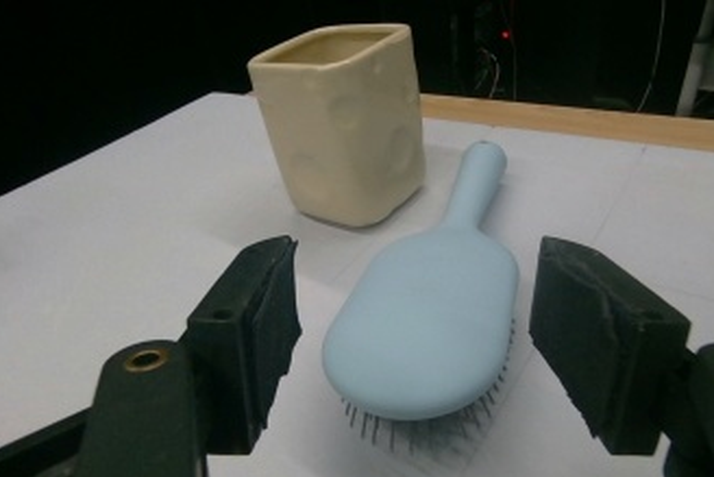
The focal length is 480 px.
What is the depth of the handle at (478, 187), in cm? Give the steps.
Physical size ≈ 2.4 cm
Edge pixels: (457, 181), (495, 192)
Size in the image = √((495 − 457)² + (192 − 181)²) = 40 px
Depth = focal length × physical size / size in the image = 480 × 2.4 / 40 = 28.8 cm
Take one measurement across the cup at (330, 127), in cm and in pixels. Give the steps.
Physical size ≈ 9.3 cm
Edge pixels: (269, 137), (418, 115)
Size in the image = √((418 − 269)² + (137 − 115)²) = 151 px
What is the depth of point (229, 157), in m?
0.435
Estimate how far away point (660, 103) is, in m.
1.451
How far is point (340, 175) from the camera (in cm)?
28.1
